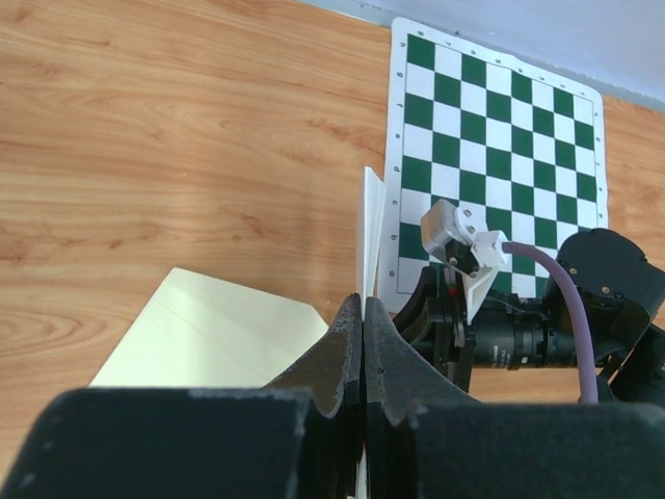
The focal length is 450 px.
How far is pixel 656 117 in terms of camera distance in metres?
0.65

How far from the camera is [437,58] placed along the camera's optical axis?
0.52m

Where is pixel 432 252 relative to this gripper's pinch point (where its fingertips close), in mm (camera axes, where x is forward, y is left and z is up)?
(150, -57, 17)

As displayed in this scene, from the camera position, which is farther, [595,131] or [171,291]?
[595,131]

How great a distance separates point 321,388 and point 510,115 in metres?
0.55

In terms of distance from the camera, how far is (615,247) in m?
0.28

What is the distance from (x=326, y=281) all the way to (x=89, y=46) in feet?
0.94

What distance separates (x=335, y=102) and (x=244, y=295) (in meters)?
0.22

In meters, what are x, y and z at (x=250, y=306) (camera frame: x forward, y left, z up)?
(0.404, 0.071, -0.050)

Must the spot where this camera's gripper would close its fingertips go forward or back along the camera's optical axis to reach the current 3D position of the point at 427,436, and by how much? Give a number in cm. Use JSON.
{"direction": "back", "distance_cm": 11.5}

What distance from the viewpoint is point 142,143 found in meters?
0.40

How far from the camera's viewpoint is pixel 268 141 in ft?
1.42

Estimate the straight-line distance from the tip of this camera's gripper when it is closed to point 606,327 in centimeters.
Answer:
22.2

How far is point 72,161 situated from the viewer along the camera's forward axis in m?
0.38

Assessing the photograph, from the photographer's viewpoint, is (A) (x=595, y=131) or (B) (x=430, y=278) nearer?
(B) (x=430, y=278)

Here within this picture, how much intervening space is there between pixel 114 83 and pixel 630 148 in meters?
0.66

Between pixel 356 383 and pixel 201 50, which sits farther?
pixel 201 50

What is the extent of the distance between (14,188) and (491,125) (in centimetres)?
47.9

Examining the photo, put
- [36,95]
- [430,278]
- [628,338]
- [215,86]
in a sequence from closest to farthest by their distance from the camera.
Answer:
[628,338] < [430,278] < [36,95] < [215,86]

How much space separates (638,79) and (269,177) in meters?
0.58

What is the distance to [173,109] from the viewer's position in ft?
1.34

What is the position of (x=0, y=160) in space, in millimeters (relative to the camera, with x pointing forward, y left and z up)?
(359, 251, 67)

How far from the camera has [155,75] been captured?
40.8 centimetres

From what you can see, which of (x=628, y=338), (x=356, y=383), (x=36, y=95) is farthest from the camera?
(x=36, y=95)

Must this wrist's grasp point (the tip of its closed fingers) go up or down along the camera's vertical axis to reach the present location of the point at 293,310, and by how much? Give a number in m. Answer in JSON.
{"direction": "down", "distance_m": 0.037}

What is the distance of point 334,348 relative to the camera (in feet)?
0.32

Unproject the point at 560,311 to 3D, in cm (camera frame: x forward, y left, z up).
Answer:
(30.6, -16.2, -4.4)
